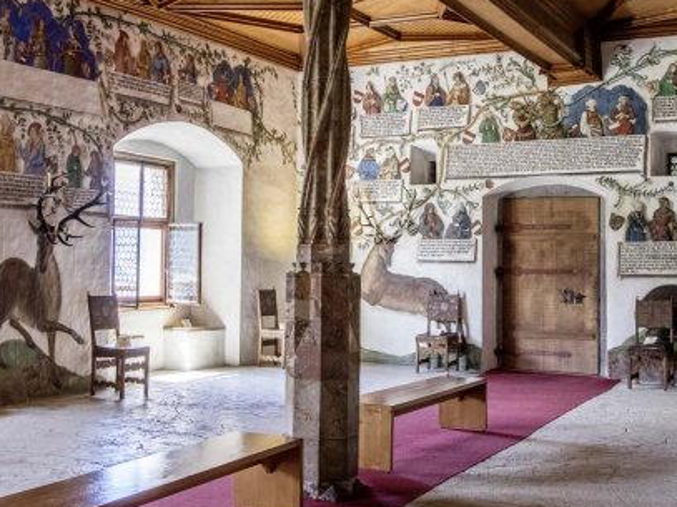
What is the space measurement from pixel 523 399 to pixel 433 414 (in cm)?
137

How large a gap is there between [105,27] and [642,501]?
6452mm

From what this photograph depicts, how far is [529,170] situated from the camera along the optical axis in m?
11.4

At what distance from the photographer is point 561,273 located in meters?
11.5

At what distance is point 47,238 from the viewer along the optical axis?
909 cm

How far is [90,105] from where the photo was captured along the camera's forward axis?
9.44 meters

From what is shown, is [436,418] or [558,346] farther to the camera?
[558,346]

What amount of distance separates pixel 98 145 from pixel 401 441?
4150mm

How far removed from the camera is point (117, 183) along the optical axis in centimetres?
1149

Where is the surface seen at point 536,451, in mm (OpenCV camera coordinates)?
(1305, 1299, 6959)

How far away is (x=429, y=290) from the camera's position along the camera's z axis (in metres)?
11.8

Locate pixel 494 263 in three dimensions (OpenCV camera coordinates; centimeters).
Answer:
(176, 11, 1180)

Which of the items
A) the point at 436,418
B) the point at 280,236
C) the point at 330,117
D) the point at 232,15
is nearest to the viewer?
the point at 330,117

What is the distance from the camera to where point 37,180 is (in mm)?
8941

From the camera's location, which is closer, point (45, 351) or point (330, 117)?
point (330, 117)

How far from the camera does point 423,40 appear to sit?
11.6 metres

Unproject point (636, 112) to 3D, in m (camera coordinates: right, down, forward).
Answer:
(3.13, -1.49, 10.94)

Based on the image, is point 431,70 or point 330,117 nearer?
point 330,117

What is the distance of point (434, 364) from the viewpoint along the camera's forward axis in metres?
11.7

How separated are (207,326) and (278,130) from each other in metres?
2.43

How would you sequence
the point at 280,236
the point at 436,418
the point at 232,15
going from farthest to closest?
the point at 280,236
the point at 232,15
the point at 436,418

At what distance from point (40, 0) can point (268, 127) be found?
373 cm

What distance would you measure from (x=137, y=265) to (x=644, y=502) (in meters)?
7.46
